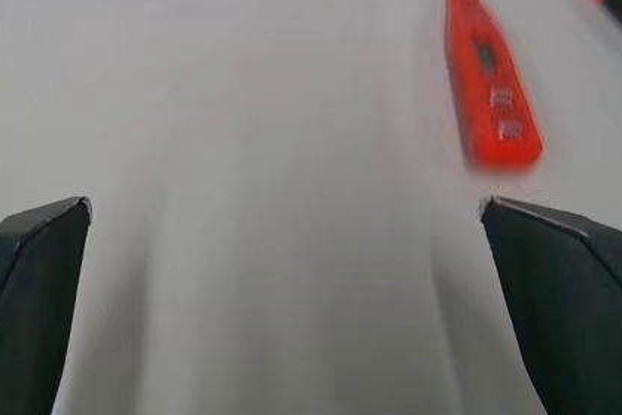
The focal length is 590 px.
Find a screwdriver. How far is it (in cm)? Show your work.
Pixel: (496, 119)
Endpoints: (452, 72), (509, 53)
Span in pixels = √((509 − 452)² + (72 − 53)²) = 60 px
Physical span ≈ 1.7 cm
Depth = focal length × physical span ÷ span in pixels = 590 × 1.7 ÷ 60 = 16.7 cm
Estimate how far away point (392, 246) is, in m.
0.149
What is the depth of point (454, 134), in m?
0.173
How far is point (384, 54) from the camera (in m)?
0.198
